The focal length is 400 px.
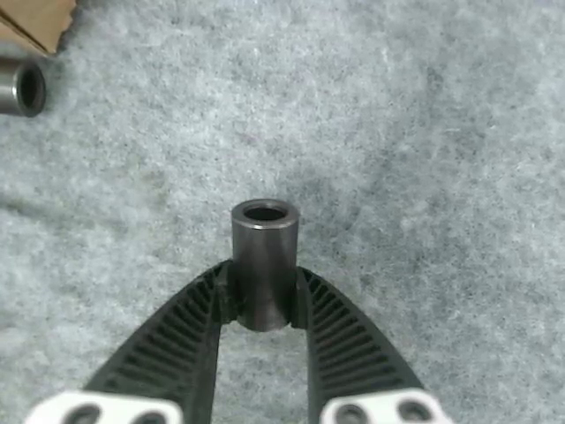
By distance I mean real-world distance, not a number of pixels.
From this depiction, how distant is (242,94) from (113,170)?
5.3 centimetres

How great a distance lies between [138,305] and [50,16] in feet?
0.321

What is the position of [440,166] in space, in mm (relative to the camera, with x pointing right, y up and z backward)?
(57, 17, -151)

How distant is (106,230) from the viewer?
0.456ft

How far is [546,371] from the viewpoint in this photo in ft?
0.500

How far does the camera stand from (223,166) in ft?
0.473

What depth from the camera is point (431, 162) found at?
0.151 m

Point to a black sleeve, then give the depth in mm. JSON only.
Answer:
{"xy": [263, 256], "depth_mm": 113}

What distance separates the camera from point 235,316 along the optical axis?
0.122 metres

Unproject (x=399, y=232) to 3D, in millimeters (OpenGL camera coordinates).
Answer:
(41, -8, -149)

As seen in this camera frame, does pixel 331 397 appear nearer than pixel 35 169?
Yes

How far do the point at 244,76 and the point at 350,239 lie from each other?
72 mm

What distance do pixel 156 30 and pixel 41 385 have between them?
129mm

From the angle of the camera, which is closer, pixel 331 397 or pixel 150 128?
pixel 331 397

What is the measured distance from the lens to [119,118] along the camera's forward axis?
141 mm

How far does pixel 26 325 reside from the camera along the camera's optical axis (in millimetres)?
135

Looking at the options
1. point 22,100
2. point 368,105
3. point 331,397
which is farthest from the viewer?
point 368,105

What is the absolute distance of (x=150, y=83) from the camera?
14.3 centimetres
